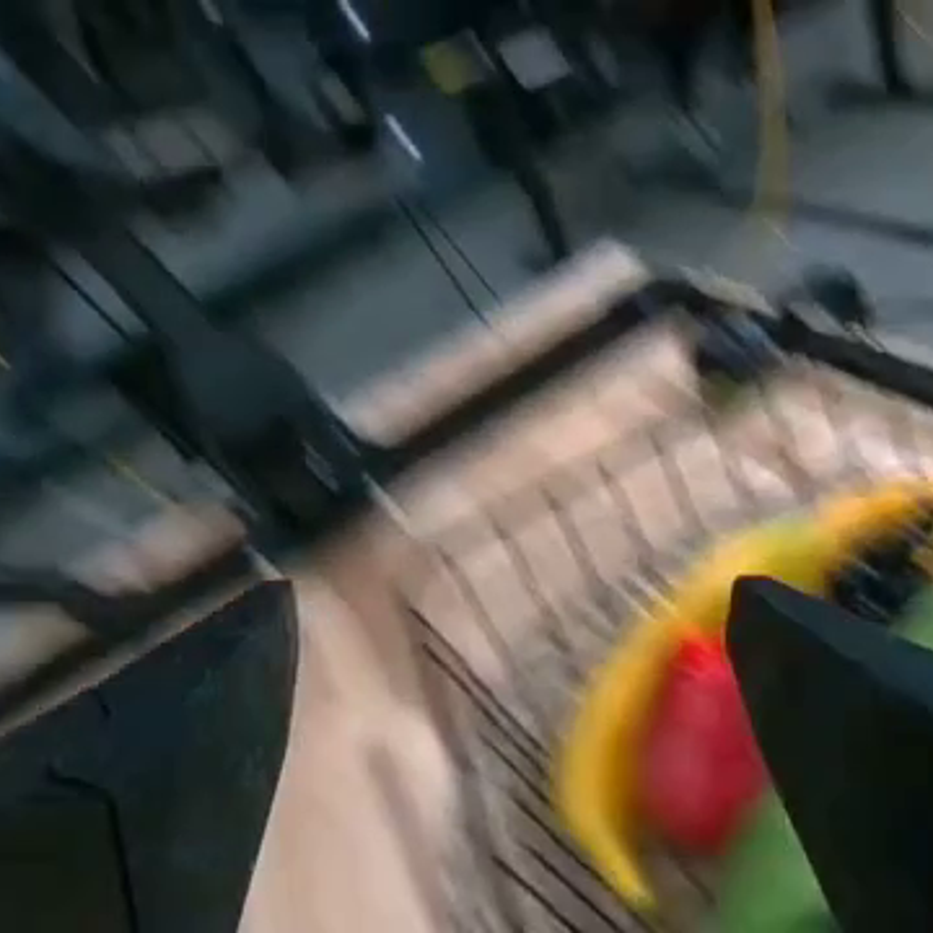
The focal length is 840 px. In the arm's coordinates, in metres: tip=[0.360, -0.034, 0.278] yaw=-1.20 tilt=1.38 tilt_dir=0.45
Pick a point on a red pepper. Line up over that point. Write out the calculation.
Red pepper: pixel (703, 765)
Going straight down, the gripper lands: below the picture
Offset right in the picture ≈ 0.001 m
Offset up in the picture ≈ 0.129 m
Picture right, in the arm's axes = (cos(yaw), sin(yaw)) = (cos(-1.20), sin(-1.20)) = (0.362, -0.932)
Picture up, in the arm's axes = (-sin(yaw), cos(yaw)) = (0.932, 0.362)
Move = offset right × picture right + offset up × picture up = 0.001 × (0.362, -0.932) + 0.129 × (0.932, 0.362) = (0.121, 0.046) m
Target = tip + move = (0.360, -0.034) + (0.121, 0.046) = (0.481, 0.012) m
Length of the move = √(0.121² + 0.046²) = 0.129 m
Lined up to begin with (within 0.02 m)? 0.129 ≥ 0.02, so no
